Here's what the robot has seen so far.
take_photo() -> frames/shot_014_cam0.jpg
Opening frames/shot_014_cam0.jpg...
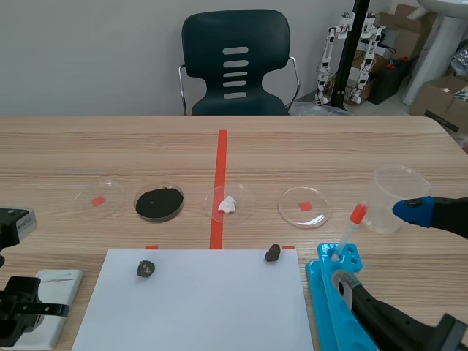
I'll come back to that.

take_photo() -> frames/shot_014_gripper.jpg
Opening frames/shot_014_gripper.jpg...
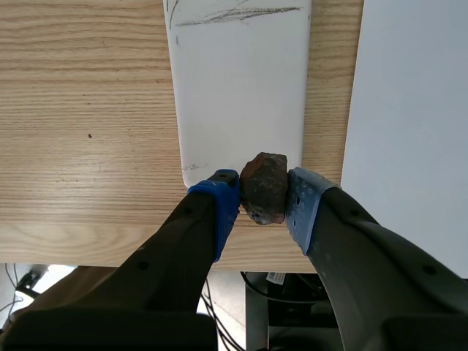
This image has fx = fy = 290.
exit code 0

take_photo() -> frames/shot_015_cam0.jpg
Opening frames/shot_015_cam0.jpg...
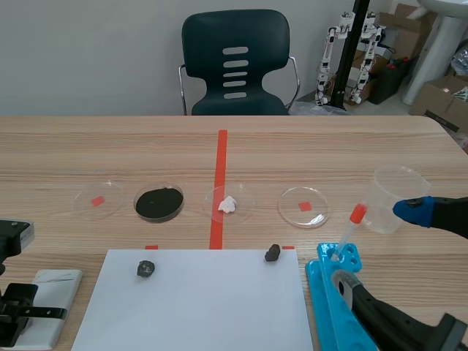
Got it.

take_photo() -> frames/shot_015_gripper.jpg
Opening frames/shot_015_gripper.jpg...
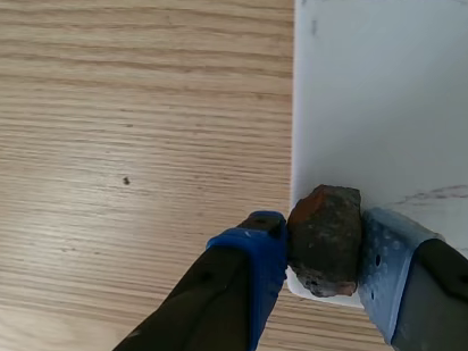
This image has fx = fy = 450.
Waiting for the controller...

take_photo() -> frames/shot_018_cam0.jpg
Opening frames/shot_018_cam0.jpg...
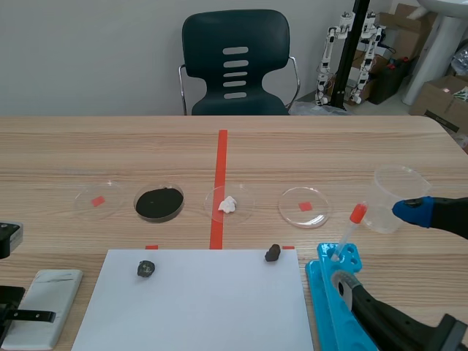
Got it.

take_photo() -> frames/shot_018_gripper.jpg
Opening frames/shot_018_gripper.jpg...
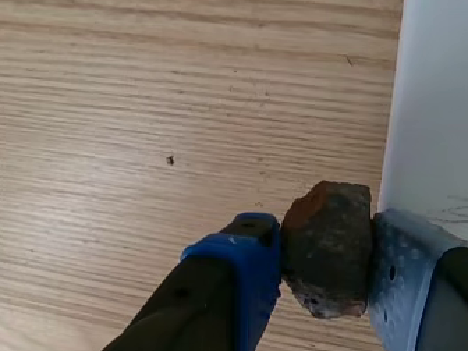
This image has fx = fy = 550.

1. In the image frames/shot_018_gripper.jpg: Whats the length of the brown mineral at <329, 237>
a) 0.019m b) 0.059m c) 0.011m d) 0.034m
d) 0.034m
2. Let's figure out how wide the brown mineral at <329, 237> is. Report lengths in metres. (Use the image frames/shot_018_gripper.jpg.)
0.021m
